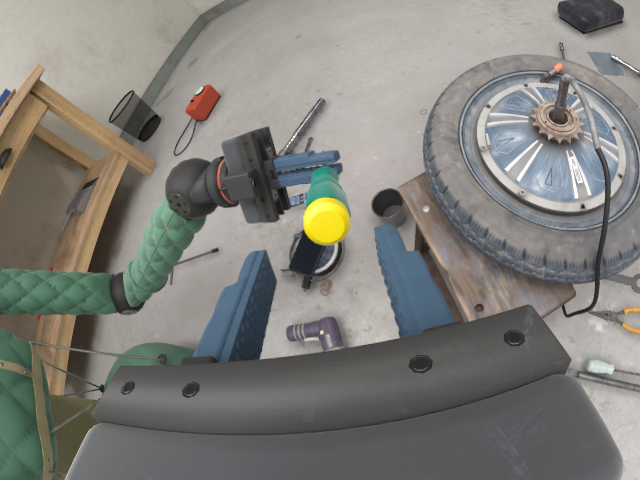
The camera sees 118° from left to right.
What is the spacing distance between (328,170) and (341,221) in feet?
0.317

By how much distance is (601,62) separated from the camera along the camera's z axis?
1.996 feet

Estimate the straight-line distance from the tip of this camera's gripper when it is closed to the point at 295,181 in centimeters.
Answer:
21.3

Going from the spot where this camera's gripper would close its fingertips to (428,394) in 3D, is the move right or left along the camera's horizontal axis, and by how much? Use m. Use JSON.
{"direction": "right", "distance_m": 0.018}

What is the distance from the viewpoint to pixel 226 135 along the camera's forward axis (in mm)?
1281

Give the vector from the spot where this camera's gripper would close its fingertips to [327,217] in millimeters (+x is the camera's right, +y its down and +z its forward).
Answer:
(3, -21, 30)

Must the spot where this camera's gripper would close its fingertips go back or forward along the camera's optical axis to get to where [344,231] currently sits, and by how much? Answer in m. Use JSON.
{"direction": "forward", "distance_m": 0.035}

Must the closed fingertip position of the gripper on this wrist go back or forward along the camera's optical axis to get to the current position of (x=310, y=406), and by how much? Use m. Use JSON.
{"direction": "back", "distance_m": 0.100}

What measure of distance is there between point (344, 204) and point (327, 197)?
0.039 feet

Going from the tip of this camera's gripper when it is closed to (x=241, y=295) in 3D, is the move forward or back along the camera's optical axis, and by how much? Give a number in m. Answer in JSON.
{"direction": "back", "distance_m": 0.036}

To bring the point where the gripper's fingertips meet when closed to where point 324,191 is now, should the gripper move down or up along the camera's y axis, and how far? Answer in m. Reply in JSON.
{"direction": "up", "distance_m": 0.039}

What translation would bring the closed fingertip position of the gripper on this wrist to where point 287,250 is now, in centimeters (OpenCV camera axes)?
(-9.5, 2.3, 73.5)

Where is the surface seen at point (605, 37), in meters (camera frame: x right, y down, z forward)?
(1.068, -0.758, 0.617)

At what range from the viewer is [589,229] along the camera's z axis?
26.0cm

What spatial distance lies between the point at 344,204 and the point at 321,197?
0.015 metres

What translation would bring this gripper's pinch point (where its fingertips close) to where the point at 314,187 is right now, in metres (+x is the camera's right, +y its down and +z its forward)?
(-0.005, -0.045, 0.063)

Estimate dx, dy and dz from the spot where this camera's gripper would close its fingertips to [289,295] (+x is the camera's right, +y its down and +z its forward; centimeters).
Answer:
(-8.4, 14.3, 67.5)

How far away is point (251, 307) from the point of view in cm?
11.5

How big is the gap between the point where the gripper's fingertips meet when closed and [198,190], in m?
0.278

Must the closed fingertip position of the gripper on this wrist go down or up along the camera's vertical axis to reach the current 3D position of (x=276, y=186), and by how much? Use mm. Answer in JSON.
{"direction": "up", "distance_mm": 71}
